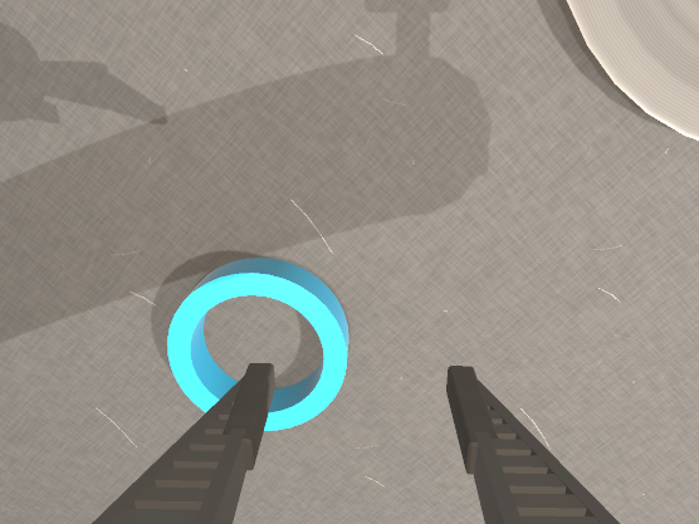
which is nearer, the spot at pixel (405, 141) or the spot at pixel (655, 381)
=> The spot at pixel (405, 141)
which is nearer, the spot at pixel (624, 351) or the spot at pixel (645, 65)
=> The spot at pixel (645, 65)
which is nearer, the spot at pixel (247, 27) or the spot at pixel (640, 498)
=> The spot at pixel (247, 27)
